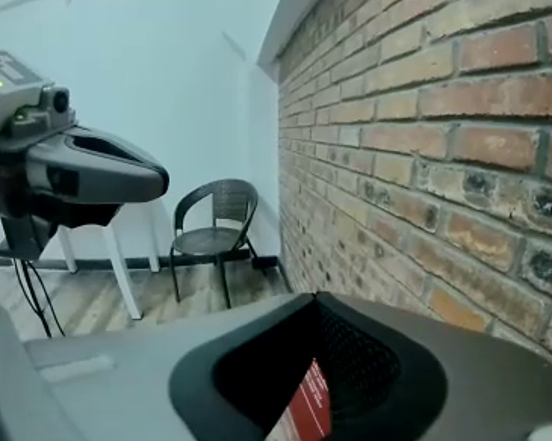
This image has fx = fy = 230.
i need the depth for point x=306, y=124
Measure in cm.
82.3 centimeters.

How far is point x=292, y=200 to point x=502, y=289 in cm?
99.0 centimeters.

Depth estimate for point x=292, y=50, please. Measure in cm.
92.2 centimeters.

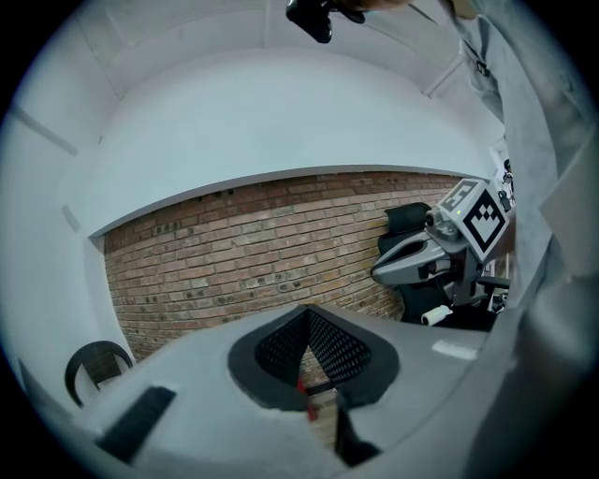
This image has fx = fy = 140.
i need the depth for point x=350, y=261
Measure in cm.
80.4 centimeters.

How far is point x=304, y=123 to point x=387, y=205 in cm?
74.3 centimeters.

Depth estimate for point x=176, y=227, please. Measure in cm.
66.1 centimeters.

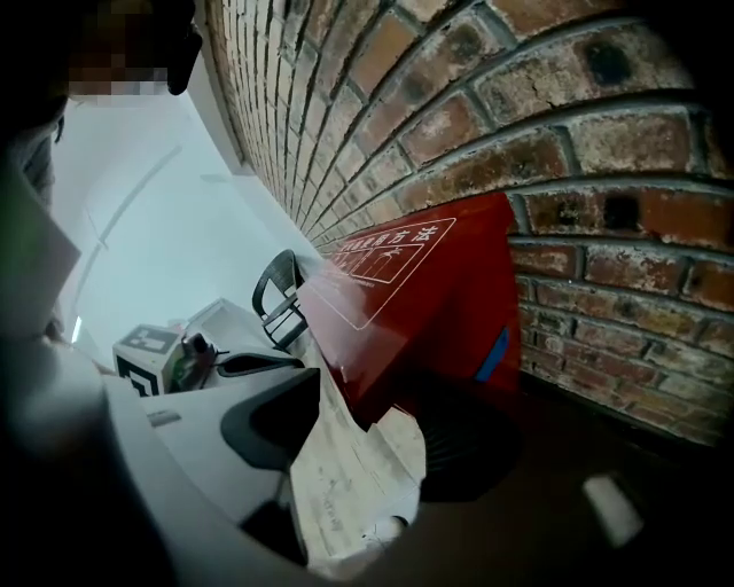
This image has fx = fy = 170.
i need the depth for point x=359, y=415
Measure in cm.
7.7 centimeters.

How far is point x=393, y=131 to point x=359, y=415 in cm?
29.5 centimeters.

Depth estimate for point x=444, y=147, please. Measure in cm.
15.6 centimeters.

